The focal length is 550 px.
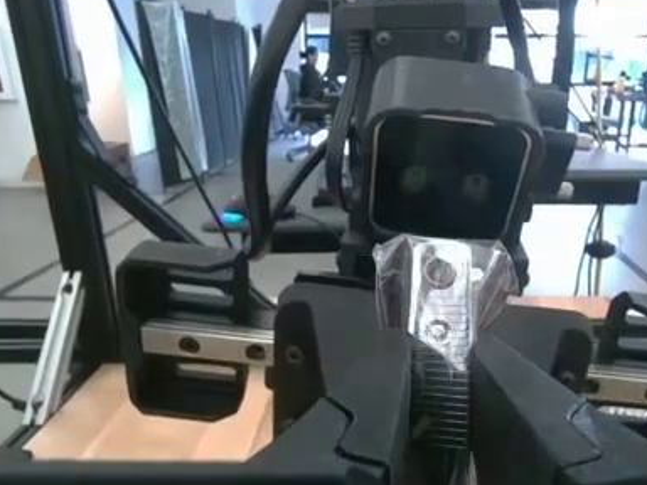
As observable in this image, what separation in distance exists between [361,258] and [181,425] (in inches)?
15.23

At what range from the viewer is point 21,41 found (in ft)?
1.692

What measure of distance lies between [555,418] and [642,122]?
5456 millimetres

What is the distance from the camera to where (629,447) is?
0.191 feet

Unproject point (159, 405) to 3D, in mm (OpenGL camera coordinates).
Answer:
(-51, -51, -179)

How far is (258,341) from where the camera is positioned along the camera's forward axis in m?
0.167

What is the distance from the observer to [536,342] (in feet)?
0.437

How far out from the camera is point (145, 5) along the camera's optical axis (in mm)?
4912

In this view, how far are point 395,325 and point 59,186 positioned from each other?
1.713 ft

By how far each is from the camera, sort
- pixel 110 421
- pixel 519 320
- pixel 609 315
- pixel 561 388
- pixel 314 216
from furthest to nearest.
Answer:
pixel 314 216 > pixel 110 421 > pixel 609 315 > pixel 519 320 > pixel 561 388

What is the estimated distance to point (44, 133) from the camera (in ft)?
1.776

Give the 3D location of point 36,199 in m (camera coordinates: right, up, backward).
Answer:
(-2.413, 0.360, -5.008)

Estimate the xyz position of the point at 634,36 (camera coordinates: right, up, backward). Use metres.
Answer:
(2.674, 1.785, -4.436)

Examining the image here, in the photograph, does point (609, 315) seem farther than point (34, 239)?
No

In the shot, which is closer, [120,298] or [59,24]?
[120,298]

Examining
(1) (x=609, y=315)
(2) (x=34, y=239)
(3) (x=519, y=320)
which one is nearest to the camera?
(3) (x=519, y=320)

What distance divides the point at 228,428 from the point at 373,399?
1.494 ft

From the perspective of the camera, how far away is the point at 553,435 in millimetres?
63

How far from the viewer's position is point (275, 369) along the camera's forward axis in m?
0.154

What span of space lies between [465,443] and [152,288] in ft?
0.366

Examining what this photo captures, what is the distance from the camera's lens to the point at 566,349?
0.135 metres

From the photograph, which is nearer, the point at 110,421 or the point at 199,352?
the point at 199,352

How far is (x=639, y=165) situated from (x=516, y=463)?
3.300ft
